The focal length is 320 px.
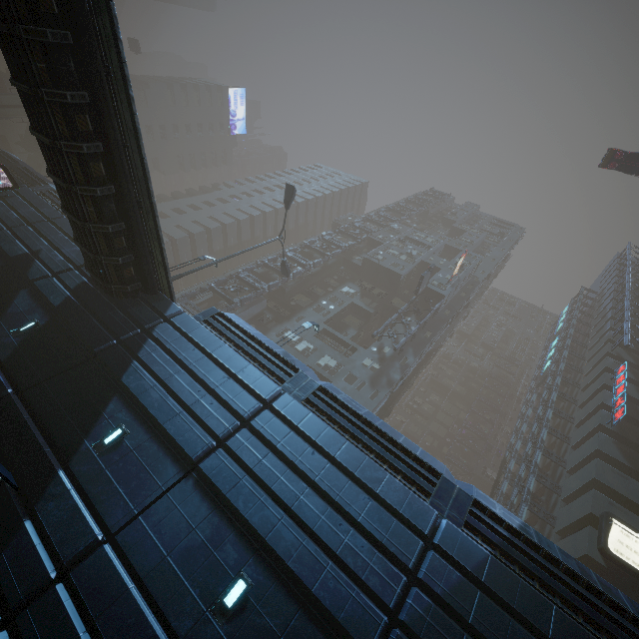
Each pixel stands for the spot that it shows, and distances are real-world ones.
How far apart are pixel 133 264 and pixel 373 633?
47.1 ft

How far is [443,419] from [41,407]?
5968cm

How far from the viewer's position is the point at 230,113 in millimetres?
76625

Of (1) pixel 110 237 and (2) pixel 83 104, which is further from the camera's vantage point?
(1) pixel 110 237

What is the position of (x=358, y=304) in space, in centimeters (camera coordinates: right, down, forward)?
(495, -194, 4012)

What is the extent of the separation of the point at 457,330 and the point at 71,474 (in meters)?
79.7

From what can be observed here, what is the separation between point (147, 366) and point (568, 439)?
36.5 meters

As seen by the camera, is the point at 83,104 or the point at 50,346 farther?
the point at 50,346

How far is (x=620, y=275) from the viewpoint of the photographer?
48281 millimetres

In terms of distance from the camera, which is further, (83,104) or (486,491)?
(486,491)

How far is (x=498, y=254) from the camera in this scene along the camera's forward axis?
5672 cm

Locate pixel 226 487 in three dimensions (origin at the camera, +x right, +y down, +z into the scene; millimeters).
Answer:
(-2509, 4521, 8586)

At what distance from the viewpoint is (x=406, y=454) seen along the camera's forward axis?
10.6m

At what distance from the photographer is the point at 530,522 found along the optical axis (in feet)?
95.1

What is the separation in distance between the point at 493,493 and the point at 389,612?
1340 inches

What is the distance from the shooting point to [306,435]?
33.0 ft

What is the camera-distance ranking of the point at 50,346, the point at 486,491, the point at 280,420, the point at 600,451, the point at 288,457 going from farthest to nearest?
the point at 486,491 > the point at 600,451 > the point at 50,346 > the point at 280,420 > the point at 288,457

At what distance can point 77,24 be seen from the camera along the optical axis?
8.59 m

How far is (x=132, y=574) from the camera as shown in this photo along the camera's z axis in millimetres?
7328

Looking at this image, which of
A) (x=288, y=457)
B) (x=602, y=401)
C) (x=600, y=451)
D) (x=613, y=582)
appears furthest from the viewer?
(x=602, y=401)

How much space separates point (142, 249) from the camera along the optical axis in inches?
508

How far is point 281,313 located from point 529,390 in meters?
37.5

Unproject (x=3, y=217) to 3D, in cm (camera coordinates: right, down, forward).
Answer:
(-1782, -577, 1802)
